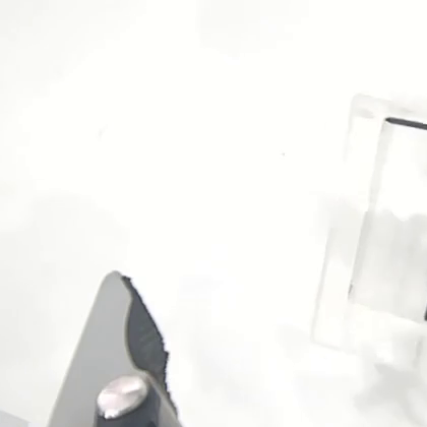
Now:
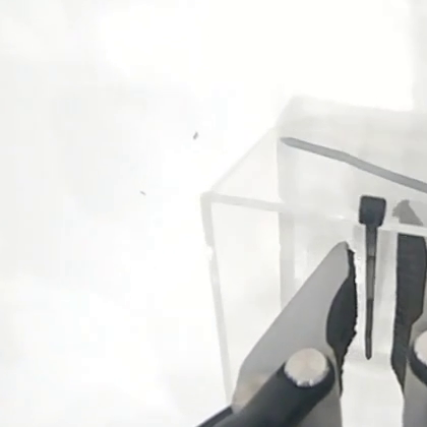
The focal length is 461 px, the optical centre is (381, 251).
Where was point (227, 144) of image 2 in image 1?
[354, 120]
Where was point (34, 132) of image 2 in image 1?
[228, 102]
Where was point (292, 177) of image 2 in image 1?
[392, 145]
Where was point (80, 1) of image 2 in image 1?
[293, 26]
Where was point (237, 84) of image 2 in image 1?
[372, 81]
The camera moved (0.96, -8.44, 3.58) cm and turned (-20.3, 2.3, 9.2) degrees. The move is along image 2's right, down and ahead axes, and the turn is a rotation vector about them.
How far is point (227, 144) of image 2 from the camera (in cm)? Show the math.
Same point in image 1: (354, 120)
Lens distortion: small
Without the rotation = (354, 120) rotated by (20.3, -2.3, -9.2) degrees = (289, -77)
Parallax in y = -77 - 144 = -221 px
Pixels from centre = -77 - 251 = -328 px
Depth = (focal length · move down - pixels from centre · move ahead) / parallax = (461 · (-8.44) - (-328) · 3.58) / (-221) = (-3890.84 - (-1174.24)) / (-221) = -2716.6 / (-221) = 12.3 cm
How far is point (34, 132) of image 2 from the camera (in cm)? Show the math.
Same point in image 1: (228, 102)
Lens distortion: too large to triangulate
Depth by eye ≈ 12.9 cm
